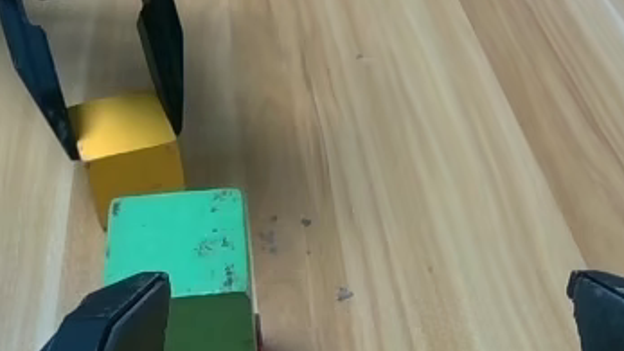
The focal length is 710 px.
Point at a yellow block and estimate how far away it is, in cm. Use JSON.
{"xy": [128, 143], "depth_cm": 29.5}
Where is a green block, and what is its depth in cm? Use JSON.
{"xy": [187, 234], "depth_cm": 20.9}
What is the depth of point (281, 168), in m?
0.336
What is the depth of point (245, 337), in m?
0.212
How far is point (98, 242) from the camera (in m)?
0.304
